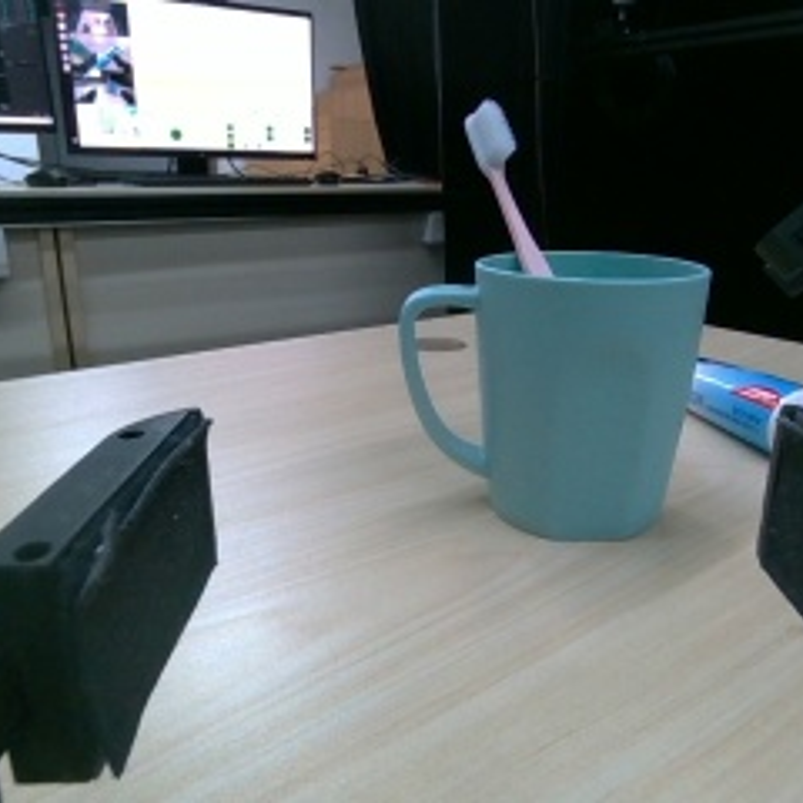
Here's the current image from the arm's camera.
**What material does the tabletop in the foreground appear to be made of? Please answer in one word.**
Wood

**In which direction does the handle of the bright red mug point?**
The mug is teal; its handle points left.

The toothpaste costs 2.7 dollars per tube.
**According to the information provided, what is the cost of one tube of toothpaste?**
One tube of toothpaste costs 2.7 dollars.

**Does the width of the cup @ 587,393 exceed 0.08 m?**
yes

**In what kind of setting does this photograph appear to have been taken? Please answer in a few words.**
An indoor office or workspace

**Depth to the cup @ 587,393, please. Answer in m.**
0.253 m

